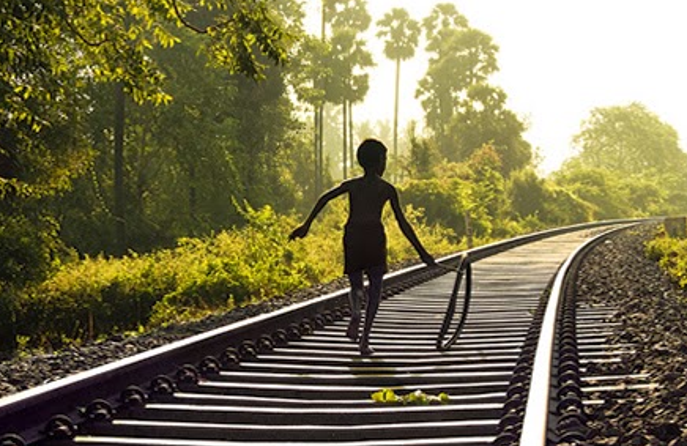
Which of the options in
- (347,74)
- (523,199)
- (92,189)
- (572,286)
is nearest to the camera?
(572,286)

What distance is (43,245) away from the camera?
20.4 meters

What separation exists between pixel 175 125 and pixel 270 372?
3419 cm

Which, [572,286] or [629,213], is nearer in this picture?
[572,286]

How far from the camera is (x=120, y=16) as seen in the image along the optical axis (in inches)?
396

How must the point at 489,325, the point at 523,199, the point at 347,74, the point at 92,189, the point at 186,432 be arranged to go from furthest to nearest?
the point at 347,74, the point at 523,199, the point at 92,189, the point at 489,325, the point at 186,432

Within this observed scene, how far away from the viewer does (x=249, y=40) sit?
29.7 ft

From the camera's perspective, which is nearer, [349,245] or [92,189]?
[349,245]

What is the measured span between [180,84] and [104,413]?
3577cm

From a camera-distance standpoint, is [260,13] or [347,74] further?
[347,74]

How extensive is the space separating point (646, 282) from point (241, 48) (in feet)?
23.1

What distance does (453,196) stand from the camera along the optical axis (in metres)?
33.5

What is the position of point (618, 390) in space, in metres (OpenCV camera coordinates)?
(1.59, 0.97, 5.24)

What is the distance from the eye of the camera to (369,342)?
7086mm

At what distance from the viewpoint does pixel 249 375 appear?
5.48 meters

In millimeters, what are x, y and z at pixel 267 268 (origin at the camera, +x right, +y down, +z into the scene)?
(-1241, 742, 14742)

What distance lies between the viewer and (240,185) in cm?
3975

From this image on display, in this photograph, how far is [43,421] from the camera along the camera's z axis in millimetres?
4033

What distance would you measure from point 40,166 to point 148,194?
73.8ft

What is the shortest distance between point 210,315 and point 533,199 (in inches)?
1628

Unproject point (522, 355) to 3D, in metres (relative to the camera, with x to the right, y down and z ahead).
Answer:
(1.21, 0.89, 6.11)

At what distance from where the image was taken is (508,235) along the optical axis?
3529 cm

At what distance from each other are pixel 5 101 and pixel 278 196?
124 feet
